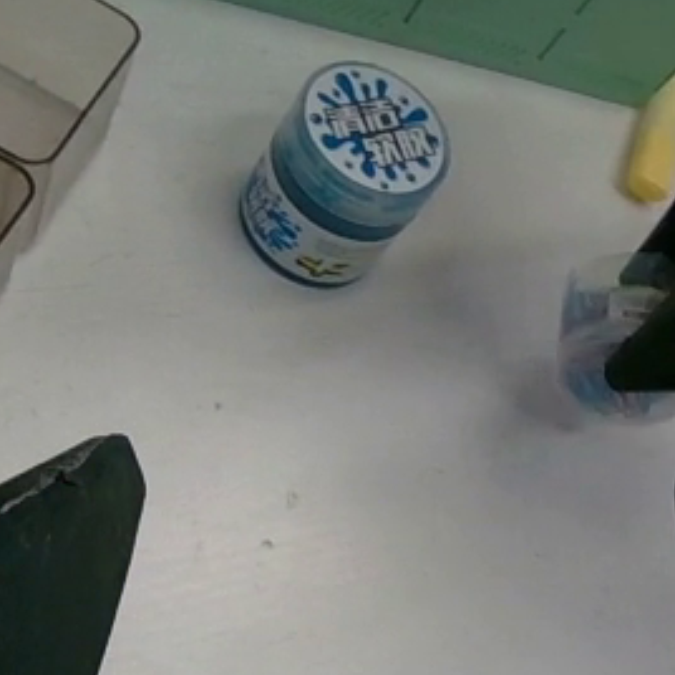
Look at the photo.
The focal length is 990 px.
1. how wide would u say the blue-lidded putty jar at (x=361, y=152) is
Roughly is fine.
2 inches
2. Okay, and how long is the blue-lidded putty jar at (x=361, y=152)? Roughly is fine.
4 inches
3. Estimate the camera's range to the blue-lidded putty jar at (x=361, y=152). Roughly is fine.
15 inches
